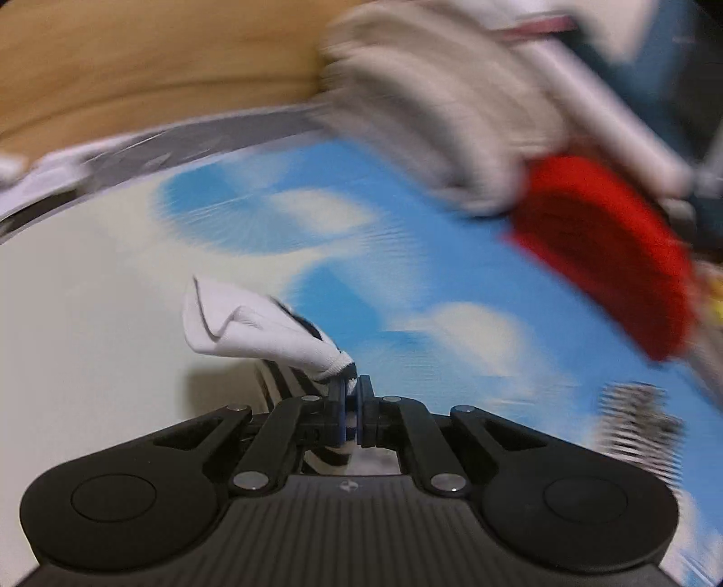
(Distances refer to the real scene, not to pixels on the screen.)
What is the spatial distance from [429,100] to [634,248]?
512 mm

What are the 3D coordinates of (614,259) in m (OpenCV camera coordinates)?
(0.534, -0.090, 0.534)

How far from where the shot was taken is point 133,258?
342 mm

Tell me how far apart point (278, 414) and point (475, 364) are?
1.142ft

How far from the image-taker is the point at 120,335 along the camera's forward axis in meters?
0.28

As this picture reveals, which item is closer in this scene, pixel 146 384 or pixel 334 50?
pixel 146 384

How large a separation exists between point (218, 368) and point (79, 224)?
12.08 inches

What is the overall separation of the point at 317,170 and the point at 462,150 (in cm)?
28.9

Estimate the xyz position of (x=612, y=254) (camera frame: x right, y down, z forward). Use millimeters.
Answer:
(527, -98, 531)

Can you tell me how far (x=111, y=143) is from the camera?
461mm

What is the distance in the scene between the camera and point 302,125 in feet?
2.40

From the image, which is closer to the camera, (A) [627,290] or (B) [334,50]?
(A) [627,290]

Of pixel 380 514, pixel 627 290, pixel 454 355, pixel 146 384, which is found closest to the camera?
pixel 380 514

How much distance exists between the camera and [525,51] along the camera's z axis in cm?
51.0

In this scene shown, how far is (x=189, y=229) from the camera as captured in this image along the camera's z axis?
0.40 m

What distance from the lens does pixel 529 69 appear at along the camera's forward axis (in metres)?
0.52

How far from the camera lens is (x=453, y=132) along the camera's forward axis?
0.59 meters

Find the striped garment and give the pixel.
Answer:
(252, 324)
